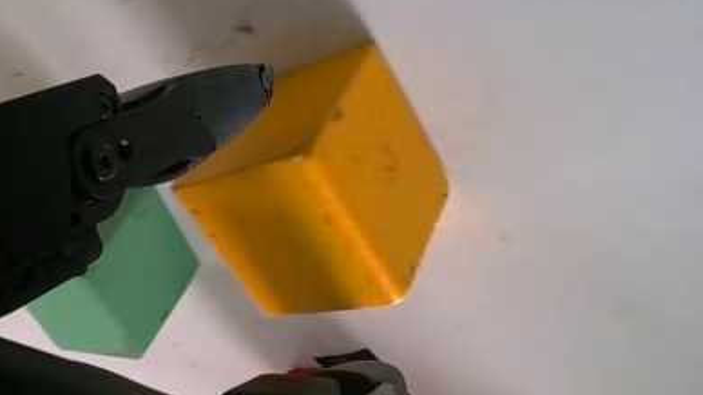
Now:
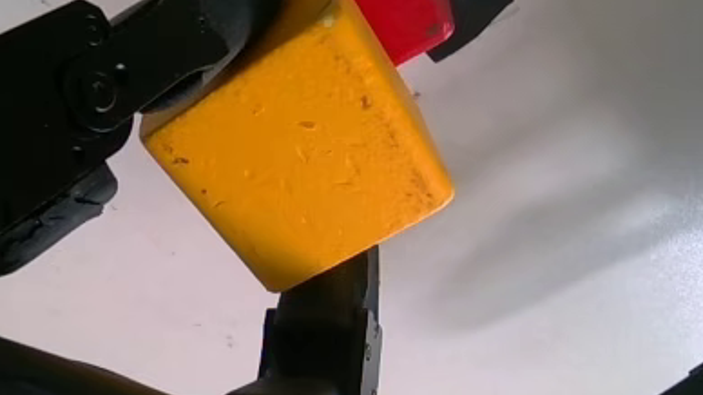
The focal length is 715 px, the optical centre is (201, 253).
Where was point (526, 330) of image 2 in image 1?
out of view
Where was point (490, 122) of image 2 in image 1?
out of view
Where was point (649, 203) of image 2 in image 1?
out of view
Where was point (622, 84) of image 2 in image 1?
out of view
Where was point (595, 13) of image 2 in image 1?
out of view
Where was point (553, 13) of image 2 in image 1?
out of view
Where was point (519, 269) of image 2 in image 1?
out of view
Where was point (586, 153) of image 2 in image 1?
out of view
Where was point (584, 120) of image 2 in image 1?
out of view
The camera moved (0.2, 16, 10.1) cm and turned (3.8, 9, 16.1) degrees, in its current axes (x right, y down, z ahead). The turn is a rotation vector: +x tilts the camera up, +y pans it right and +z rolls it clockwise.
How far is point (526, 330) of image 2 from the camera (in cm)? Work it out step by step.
In image 1: out of view, so can't triangulate
Depth ≈ 31.7 cm
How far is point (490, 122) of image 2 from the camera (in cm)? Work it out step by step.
In image 1: out of view, so can't triangulate
Depth ≈ 24.3 cm
